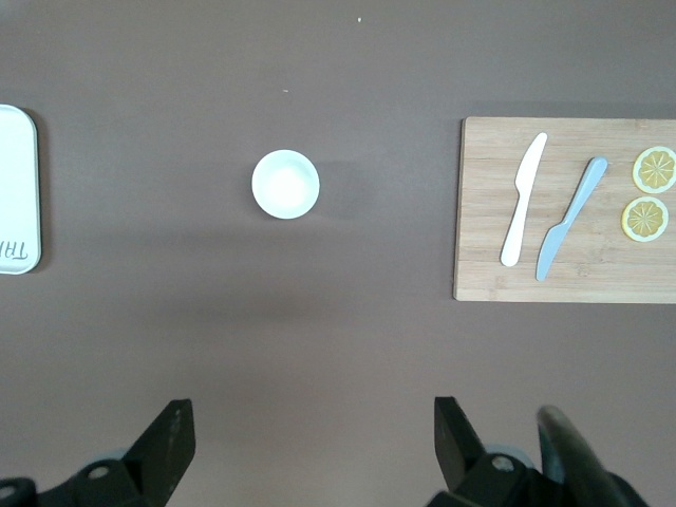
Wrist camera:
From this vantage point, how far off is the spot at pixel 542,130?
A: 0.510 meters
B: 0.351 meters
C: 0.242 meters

A

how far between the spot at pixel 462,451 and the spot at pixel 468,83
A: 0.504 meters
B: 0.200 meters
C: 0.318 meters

A

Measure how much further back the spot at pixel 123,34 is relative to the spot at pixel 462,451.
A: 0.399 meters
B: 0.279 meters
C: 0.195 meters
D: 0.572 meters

A

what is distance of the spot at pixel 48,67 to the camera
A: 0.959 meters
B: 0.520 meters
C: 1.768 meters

B

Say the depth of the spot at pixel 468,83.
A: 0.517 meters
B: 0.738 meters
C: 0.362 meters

A

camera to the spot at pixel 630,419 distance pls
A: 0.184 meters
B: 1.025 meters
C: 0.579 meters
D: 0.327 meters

C

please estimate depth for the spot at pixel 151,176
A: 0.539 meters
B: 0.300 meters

A

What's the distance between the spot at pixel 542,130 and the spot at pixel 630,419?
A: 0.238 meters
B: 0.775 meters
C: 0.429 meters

C

